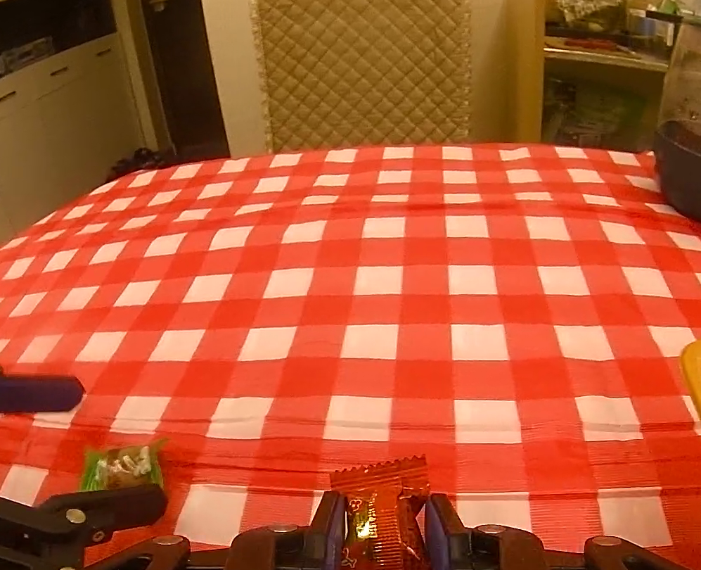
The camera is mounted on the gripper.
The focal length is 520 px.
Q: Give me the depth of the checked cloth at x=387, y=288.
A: The scene depth at the checked cloth at x=387, y=288 is 30.4 cm.
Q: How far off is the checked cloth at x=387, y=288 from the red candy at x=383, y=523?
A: A straight line from the red candy at x=383, y=523 to the checked cloth at x=387, y=288 would be 19.1 cm long.
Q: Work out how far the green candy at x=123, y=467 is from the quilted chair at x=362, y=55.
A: The quilted chair at x=362, y=55 lies at a distance from the green candy at x=123, y=467 of about 95.8 cm.
